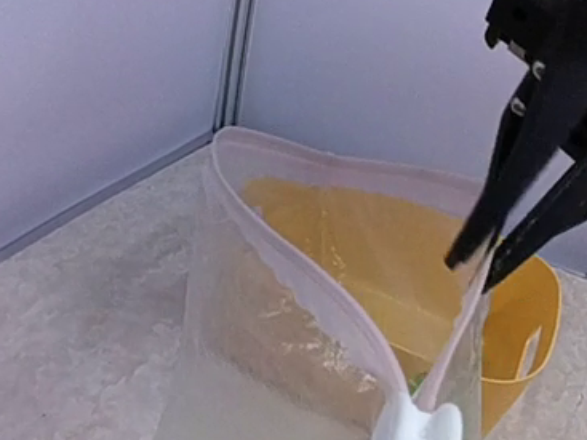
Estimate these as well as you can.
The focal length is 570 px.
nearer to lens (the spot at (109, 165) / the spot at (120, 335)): spot at (120, 335)
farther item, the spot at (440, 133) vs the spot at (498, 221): spot at (440, 133)
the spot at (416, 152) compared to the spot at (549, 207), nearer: spot at (549, 207)
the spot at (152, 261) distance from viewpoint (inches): 24.2
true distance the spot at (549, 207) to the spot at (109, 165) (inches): 27.5
